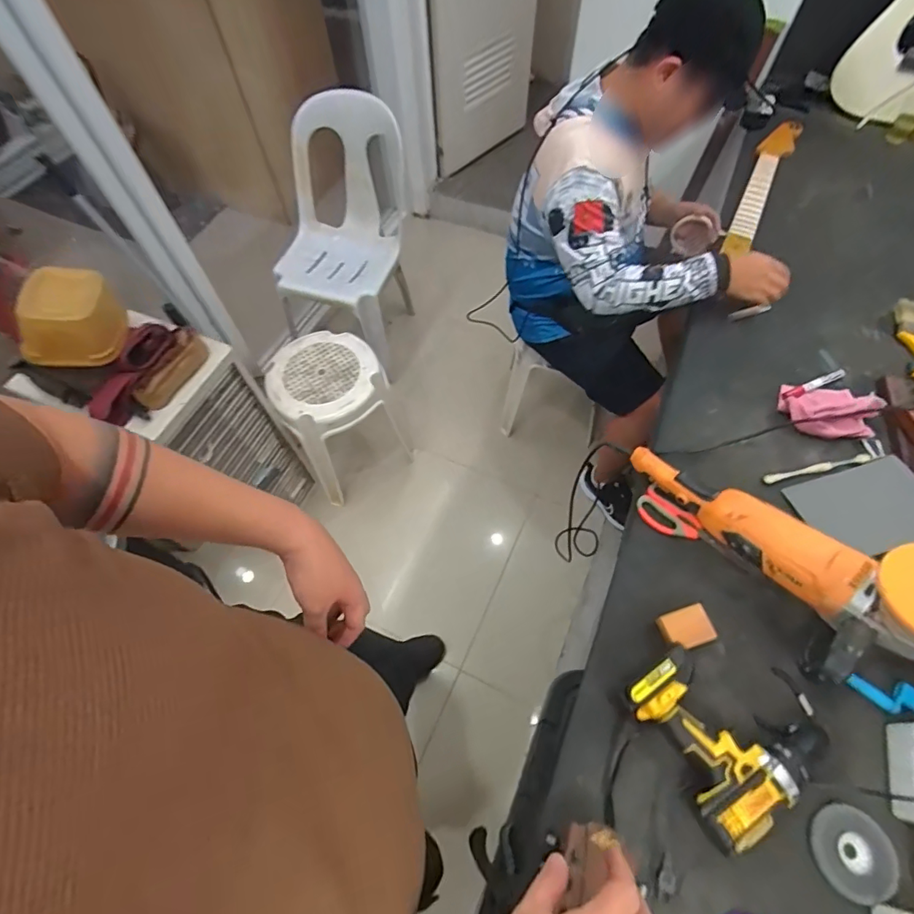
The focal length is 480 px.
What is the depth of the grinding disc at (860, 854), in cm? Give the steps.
Edge pixels: (853, 806), (853, 903)
Real size: about 11.6 cm
Size in pixels = 903 - 806 = 97 px
Depth = focal length * real size / size in pixels = 480 * 11.6 / 97 = 57.4 cm
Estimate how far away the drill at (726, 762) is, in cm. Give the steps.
Edge pixels: (664, 656), (793, 807)
Real size: about 25.3 cm
Size in pixels = sqrt((793 - 664)^2 + (807 - 656)^2) = 199 px
Depth = focal length * real size / size in pixels = 480 * 25.3 / 199 = 61.0 cm
